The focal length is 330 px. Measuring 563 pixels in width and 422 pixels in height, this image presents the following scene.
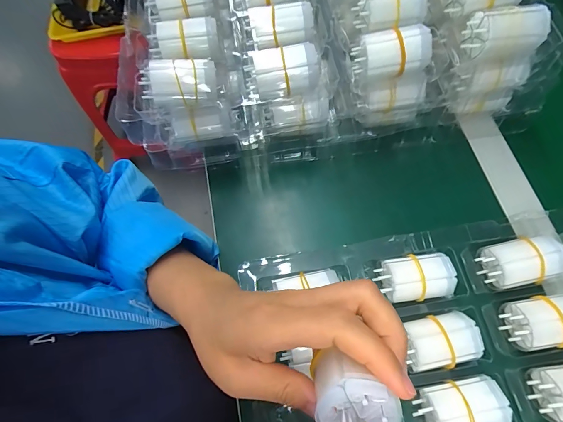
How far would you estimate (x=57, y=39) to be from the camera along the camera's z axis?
0.703 m

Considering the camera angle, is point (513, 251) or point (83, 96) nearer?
point (513, 251)

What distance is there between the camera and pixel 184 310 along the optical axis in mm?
218

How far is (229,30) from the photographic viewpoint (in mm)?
360

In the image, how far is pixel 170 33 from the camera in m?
0.282

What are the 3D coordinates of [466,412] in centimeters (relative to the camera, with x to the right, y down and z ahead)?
(13.5, 14.8, 23.9)

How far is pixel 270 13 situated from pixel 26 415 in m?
0.325

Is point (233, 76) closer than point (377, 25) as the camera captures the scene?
No

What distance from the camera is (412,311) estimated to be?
28.2 centimetres

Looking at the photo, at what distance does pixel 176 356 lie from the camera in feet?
0.824

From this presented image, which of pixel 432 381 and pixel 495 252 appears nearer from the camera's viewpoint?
pixel 432 381

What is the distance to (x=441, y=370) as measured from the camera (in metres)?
0.262

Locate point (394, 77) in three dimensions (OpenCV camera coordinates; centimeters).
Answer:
(10.1, -11.9, 29.2)

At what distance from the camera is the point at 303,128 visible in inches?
13.23

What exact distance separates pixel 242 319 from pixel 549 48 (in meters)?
0.344

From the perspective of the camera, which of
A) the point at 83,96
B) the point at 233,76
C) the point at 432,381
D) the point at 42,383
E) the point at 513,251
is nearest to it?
the point at 42,383

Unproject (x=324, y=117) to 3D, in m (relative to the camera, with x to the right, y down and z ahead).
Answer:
(0.042, -0.093, 0.326)

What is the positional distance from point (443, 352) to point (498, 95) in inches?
10.06

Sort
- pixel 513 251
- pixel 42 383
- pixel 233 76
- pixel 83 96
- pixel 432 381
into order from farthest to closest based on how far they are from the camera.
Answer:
pixel 83 96, pixel 233 76, pixel 513 251, pixel 432 381, pixel 42 383

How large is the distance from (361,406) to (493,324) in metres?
0.205

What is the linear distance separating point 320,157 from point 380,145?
0.067 m

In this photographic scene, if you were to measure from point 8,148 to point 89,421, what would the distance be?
19.9 cm

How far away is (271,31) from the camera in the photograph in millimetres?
292
